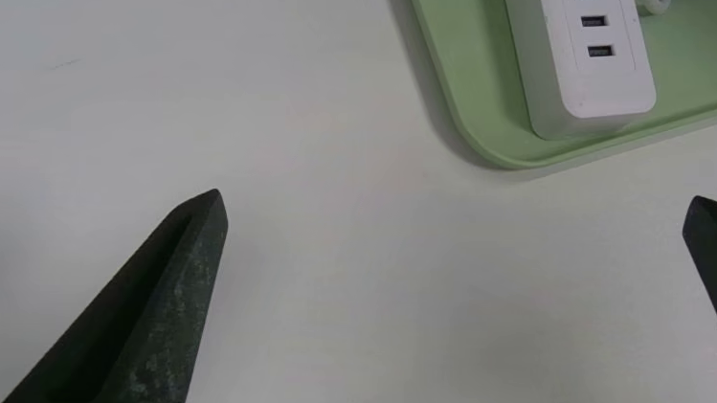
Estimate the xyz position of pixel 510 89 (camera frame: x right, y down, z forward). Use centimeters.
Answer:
(7.2, -5.2, 28.6)

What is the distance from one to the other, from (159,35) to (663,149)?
240 mm

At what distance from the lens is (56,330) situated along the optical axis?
0.766 ft

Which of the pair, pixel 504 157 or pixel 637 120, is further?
pixel 637 120

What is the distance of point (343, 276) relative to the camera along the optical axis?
0.257 meters

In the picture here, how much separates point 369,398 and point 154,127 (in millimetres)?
139

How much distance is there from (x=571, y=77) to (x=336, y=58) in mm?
102

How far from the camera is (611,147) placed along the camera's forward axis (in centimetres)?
29.3

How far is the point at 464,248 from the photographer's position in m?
0.269

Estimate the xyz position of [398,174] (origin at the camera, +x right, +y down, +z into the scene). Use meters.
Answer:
(0.018, -0.011, 0.271)

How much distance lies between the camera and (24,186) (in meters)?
0.242

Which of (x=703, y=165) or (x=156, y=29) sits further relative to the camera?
(x=703, y=165)

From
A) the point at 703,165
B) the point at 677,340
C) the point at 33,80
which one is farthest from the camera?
the point at 703,165

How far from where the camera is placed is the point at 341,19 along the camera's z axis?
281 millimetres

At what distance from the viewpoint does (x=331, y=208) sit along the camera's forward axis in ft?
0.860

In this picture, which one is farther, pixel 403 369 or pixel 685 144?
pixel 685 144

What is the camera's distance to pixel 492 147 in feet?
0.914

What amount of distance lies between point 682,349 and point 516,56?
160 millimetres

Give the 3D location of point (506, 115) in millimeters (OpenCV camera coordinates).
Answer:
(69, -40, 284)

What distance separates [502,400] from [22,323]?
19.0 cm

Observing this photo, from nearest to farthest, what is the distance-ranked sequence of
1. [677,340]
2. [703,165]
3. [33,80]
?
1. [33,80]
2. [677,340]
3. [703,165]

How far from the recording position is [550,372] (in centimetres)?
26.4

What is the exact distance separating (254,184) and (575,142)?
0.150 m
